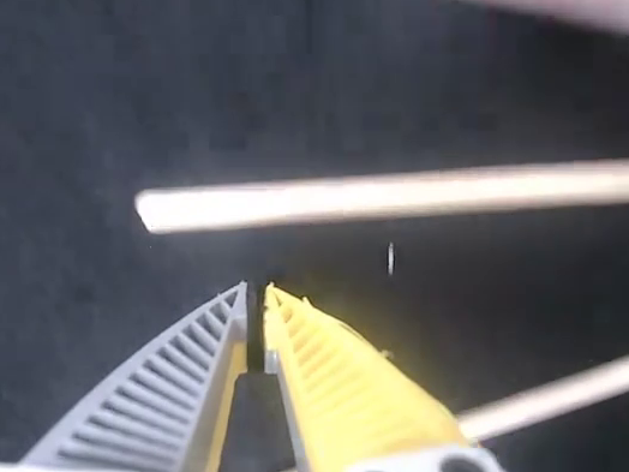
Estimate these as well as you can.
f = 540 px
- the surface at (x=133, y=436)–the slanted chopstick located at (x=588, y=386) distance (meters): 0.12
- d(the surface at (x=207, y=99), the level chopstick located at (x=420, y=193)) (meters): 0.06
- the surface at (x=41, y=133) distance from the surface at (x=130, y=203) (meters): 0.03
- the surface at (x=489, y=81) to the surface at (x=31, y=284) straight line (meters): 0.12
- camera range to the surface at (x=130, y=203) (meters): 0.13
